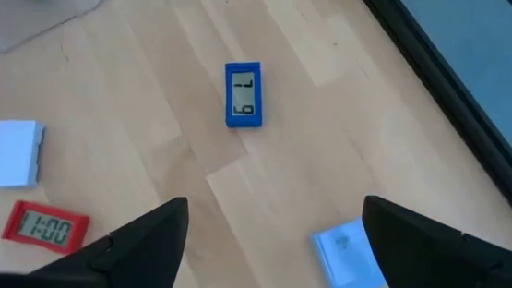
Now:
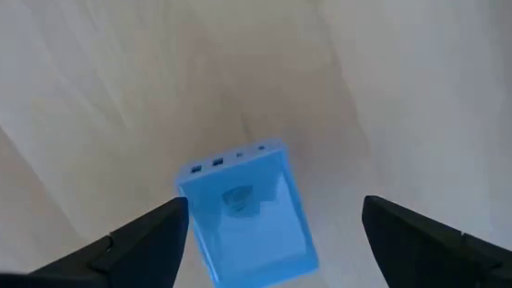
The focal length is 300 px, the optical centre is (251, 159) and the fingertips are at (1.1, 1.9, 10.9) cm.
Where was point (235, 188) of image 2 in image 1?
[342, 237]
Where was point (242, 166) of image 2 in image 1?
[344, 227]
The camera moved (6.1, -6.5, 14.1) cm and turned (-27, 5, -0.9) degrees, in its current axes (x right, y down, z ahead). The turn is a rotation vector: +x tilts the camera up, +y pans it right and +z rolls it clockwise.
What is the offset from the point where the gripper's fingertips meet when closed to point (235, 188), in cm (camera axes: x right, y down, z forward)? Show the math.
Match in image 1: (342, 237)
Lens distortion: small
With the camera's turn undone = (342, 237) rotated by (27, -5, 0.9) degrees = (313, 94)
Shift in y = 94 - 188 = -94 px
Pixels from centre = 94 - 159 = -65 px
Depth = (focal length * move down - pixels from centre * move ahead) / shift = (300 * (-6.5) - (-65) * 14.1) / (-94) = (-1950 - (-916.5)) / (-94) = -1033.5 / (-94) = 11.0 cm
Right of the camera = (x - centre x) * depth / focal length = (235 - 251) * 11.0 / 300 = -0.6 cm
Down from the camera = (y - centre y) * depth / focal length = (188 - 159) * 11.0 / 300 = 1.1 cm
Offset = (right, down, depth) - fingertips = (-0.6, 1.1, 11.0) - (1.1, 1.9, 10.9) = (-1.7, -0.8, 0.1) cm
Between the fingers? yes
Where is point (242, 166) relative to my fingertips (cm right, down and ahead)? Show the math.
Match in image 1: (344, 227)
Lens distortion: small
With the camera's turn undone = (344, 227) rotated by (27, -5, 0.9) degrees = (316, 84)
Shift in y = 84 - 166 = -82 px
Pixels from centre = 84 - 159 = -75 px
Depth = (focal length * move down - pixels from centre * move ahead) / shift = (300 * (-6.5) - (-75) * 14.1) / (-82) = (-1950 - (-1057.5)) / (-82) = -892.5 / (-82) = 10.9 cm
Right of the camera = (x - centre x) * depth / focal length = (242 - 251) * 10.9 / 300 = -0.3 cm
Down from the camera = (y - centre y) * depth / focal length = (166 - 159) * 10.9 / 300 = 0.3 cm
Offset = (right, down, depth) - fingertips = (-0.3, 0.3, 10.9) - (1.1, 1.9, 10.9) = (-1.4, -1.6, 0.0) cm
Between the fingers? maybe
